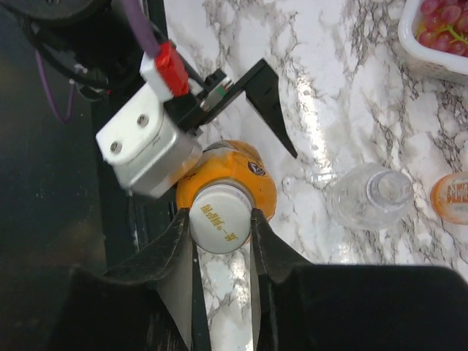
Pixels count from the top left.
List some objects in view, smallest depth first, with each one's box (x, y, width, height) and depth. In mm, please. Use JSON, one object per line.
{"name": "clear plastic bottle", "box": [327, 164, 87, 66], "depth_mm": 220}
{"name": "white plastic container", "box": [399, 0, 69, 85], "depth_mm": 312}
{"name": "red grape", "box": [440, 5, 21, 20], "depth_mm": 318}
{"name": "red grape", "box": [431, 35, 19, 17], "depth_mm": 326}
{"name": "red grape", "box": [424, 12, 18, 19], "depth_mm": 331}
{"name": "red grape", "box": [437, 31, 18, 11], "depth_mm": 331}
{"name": "red grape", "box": [419, 31, 19, 17], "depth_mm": 341}

